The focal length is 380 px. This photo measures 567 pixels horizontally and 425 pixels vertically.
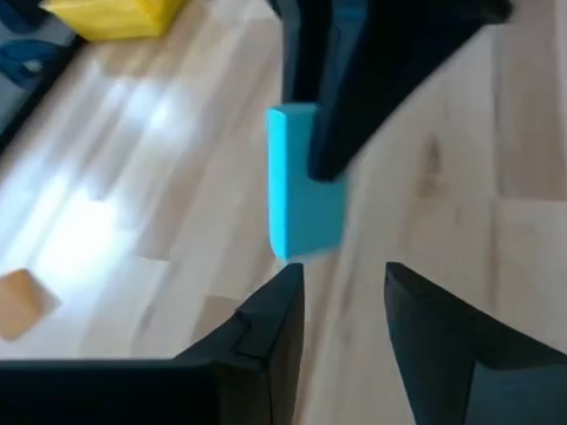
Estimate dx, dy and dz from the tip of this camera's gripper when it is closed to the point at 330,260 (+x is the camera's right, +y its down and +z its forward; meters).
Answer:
(0.012, 0.011, 0.138)

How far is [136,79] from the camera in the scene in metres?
0.44

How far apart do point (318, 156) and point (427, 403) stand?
7.4 centimetres

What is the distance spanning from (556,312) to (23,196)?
45.1cm

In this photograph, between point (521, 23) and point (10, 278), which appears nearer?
point (521, 23)

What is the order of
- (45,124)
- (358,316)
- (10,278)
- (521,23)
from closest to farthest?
(358,316), (521,23), (10,278), (45,124)

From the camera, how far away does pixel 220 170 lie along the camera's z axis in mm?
321

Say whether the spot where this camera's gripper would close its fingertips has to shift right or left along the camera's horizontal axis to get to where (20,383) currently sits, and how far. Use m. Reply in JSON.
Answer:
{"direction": "left", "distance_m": 0.043}

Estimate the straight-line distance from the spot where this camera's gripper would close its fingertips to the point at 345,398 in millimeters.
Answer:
125

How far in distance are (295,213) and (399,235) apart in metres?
0.13

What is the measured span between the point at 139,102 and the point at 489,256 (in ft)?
1.19

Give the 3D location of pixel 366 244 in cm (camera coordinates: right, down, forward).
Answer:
(5.4, 2.1, 24.4)

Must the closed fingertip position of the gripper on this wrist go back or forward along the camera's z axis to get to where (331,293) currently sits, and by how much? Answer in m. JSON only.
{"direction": "forward", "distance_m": 0.127}

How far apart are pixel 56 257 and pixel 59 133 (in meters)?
0.16

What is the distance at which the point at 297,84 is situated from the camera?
128 mm

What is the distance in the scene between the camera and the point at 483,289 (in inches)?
8.08

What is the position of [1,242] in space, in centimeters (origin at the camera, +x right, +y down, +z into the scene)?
(-25.5, 2.7, 36.5)

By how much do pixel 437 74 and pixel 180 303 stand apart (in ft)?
0.86

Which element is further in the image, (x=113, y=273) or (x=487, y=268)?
(x=113, y=273)

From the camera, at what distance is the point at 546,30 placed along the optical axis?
0.929ft

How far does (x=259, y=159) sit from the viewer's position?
31.3cm

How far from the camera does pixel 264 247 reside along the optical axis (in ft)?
0.88

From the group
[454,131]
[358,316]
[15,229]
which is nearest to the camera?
[358,316]

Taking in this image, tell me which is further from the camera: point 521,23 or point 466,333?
point 521,23

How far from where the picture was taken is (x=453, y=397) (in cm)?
6.3

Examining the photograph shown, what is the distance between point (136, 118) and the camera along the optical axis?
39.7 centimetres

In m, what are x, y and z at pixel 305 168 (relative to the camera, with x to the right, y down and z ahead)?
(0.007, -0.014, 0.124)
